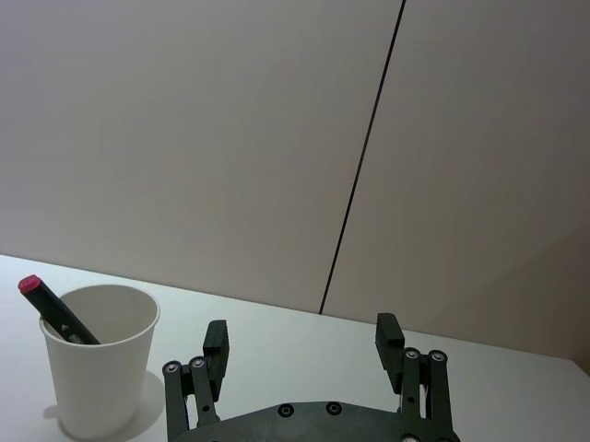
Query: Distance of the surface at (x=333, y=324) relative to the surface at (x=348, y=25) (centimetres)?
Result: 40.8 centimetres.
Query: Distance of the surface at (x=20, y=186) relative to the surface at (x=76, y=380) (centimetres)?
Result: 36.0 centimetres.
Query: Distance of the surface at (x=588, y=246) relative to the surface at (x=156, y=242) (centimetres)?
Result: 62.0 centimetres.
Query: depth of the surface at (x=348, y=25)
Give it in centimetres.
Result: 42.9 centimetres.
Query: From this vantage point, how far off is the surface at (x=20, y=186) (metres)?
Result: 0.508 metres.
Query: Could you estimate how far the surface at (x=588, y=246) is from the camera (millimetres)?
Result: 509 millimetres.
